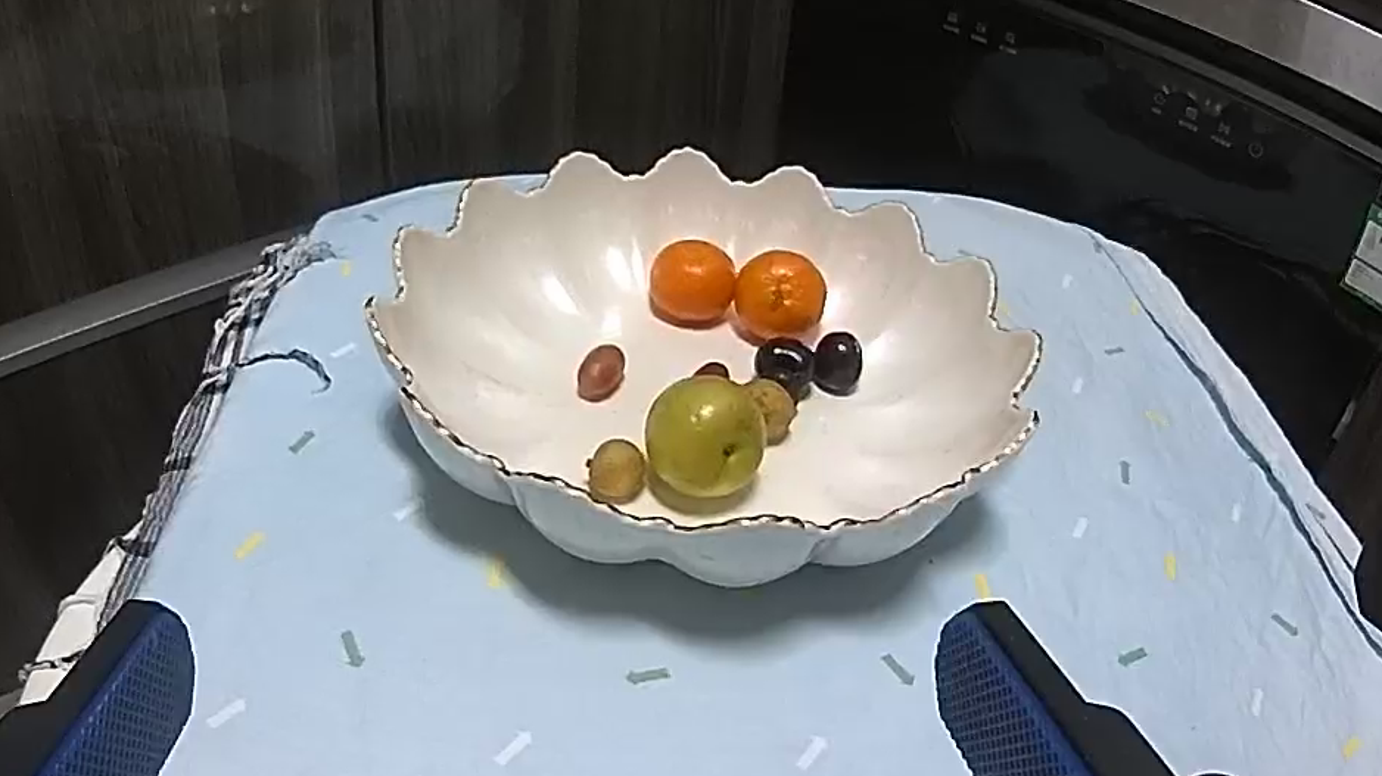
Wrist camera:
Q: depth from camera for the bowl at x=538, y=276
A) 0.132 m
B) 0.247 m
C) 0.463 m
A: C
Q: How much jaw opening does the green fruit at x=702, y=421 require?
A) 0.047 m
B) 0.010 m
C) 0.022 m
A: A
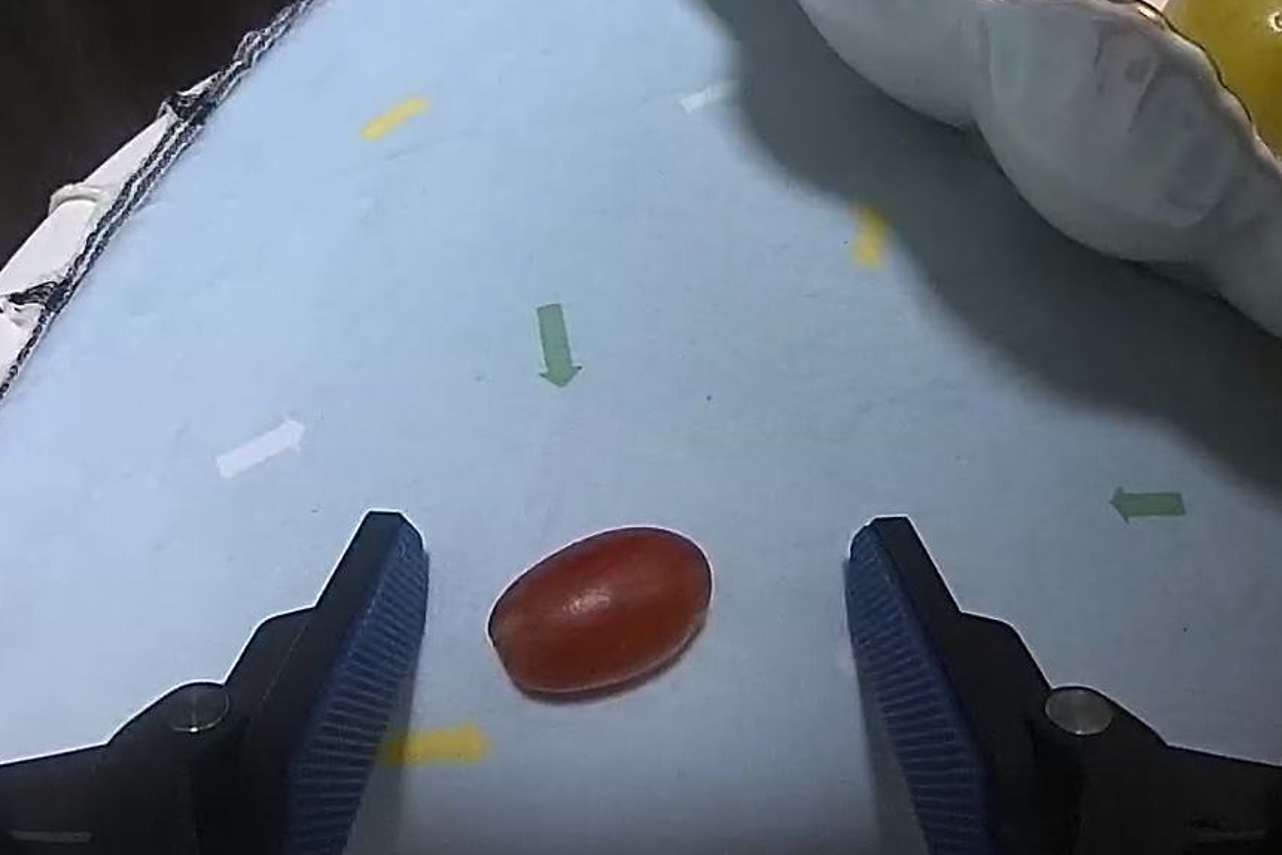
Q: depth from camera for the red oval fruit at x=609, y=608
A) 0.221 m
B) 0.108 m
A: B
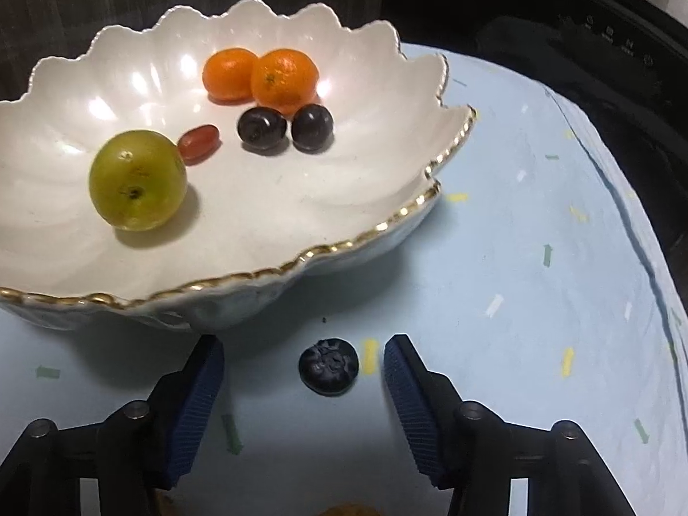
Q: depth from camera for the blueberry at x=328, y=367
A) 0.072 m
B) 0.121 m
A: B
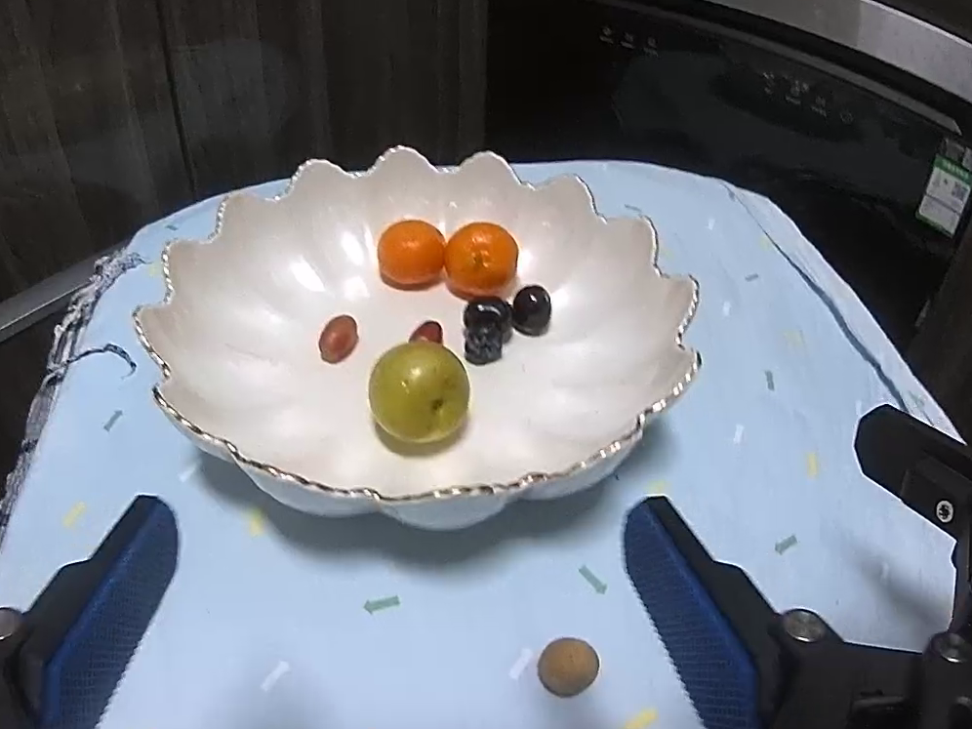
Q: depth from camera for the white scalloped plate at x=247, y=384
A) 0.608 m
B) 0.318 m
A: B
